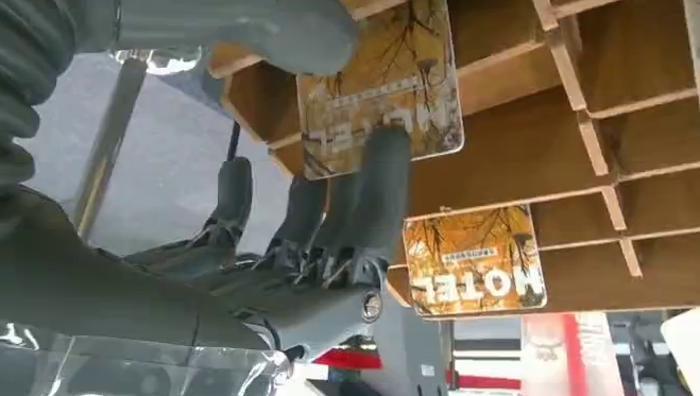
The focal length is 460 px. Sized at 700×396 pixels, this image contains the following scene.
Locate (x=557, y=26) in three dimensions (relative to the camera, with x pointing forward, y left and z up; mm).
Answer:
(117, -53, 44)

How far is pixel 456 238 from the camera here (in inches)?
7.42

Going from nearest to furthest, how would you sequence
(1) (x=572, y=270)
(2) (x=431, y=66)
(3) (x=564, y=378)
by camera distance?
(2) (x=431, y=66) → (1) (x=572, y=270) → (3) (x=564, y=378)

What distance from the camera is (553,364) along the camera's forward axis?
38.6 cm

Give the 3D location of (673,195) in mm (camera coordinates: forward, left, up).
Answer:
(152, -108, 1)

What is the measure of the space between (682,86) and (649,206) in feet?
0.17

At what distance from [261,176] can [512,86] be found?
2.06 m

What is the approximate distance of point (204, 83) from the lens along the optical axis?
1582 mm

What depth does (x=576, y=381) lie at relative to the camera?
37.2 centimetres

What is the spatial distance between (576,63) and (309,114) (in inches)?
3.19

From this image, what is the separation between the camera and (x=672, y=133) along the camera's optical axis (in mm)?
139

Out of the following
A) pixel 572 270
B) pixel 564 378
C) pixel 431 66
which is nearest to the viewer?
pixel 431 66

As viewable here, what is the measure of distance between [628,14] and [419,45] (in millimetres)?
64

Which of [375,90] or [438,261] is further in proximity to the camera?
[438,261]

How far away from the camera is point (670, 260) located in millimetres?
169

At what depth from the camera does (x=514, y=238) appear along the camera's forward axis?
17.5cm

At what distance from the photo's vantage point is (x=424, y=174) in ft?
0.60

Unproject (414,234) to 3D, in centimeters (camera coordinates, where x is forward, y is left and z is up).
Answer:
(19.9, -2.8, -1.6)

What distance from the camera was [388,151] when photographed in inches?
5.22

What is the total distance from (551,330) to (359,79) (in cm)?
34.2

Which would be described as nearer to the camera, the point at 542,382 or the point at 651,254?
the point at 651,254

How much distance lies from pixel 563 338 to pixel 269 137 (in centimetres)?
33.6

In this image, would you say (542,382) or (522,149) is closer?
(522,149)
